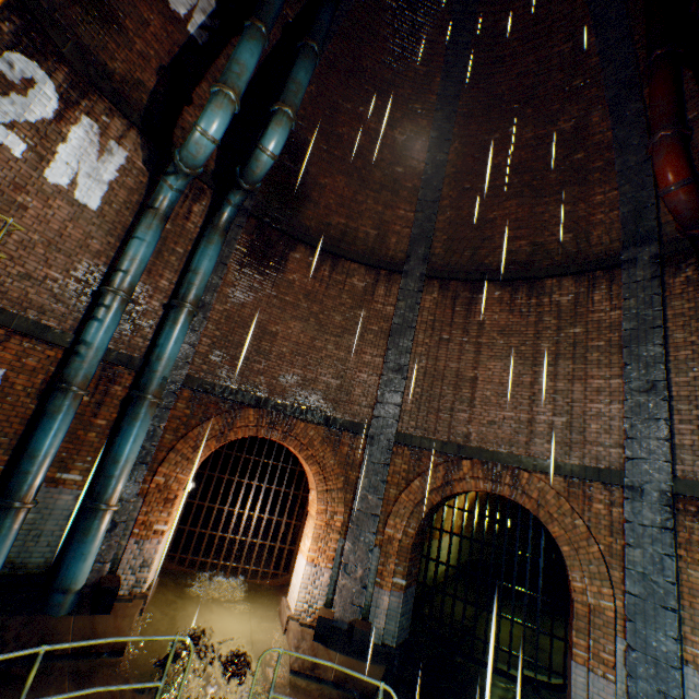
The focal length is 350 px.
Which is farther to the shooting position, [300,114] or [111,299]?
[300,114]

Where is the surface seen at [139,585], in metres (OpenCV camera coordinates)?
(-4.39, 4.94, 7.30)

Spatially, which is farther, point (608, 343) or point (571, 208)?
point (571, 208)

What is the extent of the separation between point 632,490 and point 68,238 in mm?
11731

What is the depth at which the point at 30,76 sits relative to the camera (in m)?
6.07

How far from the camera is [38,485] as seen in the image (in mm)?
6035

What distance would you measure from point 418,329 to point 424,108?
692cm

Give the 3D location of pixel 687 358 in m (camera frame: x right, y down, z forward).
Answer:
(6.51, 0.18, 6.73)

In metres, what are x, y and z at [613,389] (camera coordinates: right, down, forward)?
(5.64, 0.85, 7.47)

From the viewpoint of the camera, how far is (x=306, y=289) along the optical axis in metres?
10.2

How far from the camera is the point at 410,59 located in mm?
10430

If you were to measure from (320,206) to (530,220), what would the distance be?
6188 millimetres

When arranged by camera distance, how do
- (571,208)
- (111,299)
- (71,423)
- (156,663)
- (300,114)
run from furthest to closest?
(300,114), (571,208), (111,299), (71,423), (156,663)

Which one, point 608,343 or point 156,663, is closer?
point 156,663

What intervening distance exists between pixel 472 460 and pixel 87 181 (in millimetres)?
10251

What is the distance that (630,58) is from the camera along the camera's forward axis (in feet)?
27.4

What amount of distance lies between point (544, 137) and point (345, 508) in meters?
11.5

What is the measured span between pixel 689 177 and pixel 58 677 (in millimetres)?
12317

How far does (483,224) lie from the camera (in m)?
10.6

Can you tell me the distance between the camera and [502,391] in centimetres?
880

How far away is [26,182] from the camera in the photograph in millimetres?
6180

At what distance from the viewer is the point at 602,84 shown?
29.3 ft

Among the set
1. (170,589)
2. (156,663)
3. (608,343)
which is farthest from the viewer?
(170,589)
